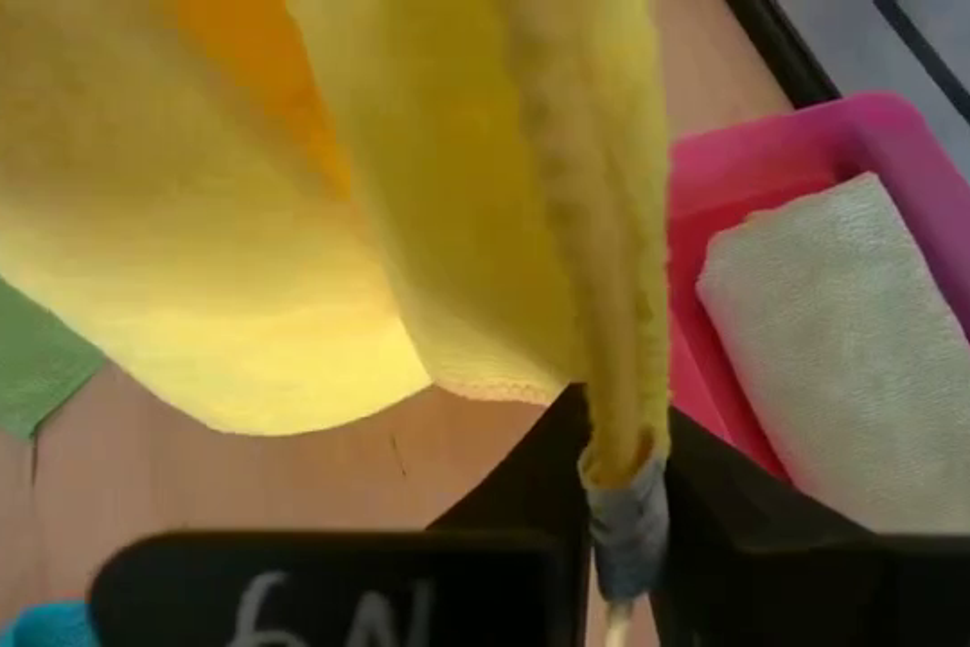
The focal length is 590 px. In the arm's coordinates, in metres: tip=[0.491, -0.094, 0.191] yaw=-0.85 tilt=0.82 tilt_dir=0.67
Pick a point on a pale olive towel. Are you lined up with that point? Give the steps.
Pale olive towel: pixel (857, 360)
Where the gripper would land if lowered vertically: (548, 536)
Gap right in the picture: about 0.155 m
Gap up in the picture: about 0.083 m
Picture right, in the arm's axes = (cos(yaw), sin(yaw)) = (cos(-0.85), sin(-0.85)) = (0.660, -0.751)
Picture up, in the arm's axes = (-sin(yaw), cos(yaw)) = (0.751, 0.660)
Move = gap right * picture right + gap up * picture up = 0.155 * (0.660, -0.751) + 0.083 * (0.751, 0.660) = (0.165, -0.062) m
Target = tip + move = (0.491, -0.094) + (0.165, -0.062) = (0.656, -0.156) m
Distance to move = sqrt(0.165^2 + (-0.062)^2) = 0.176 m
Lined up (within 0.02 m)? 0.176 >= 0.02, so no
